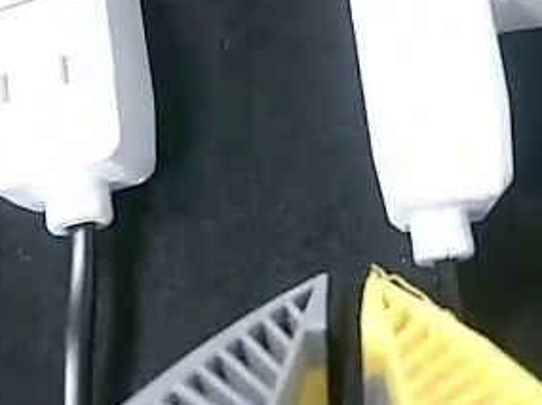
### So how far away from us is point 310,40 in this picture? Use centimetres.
Somewhere near 16.5 cm.

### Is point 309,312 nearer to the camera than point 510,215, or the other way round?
Point 309,312.

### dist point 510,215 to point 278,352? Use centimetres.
~5.5 cm

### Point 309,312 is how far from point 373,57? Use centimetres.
About 4.2 cm apart.

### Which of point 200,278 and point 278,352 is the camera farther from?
Point 200,278 is deeper.

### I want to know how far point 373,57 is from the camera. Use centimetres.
It's about 13.2 cm away.

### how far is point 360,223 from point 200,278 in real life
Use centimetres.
Around 3.1 cm, point to point.

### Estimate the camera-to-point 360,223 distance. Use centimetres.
It's 15.4 cm away.

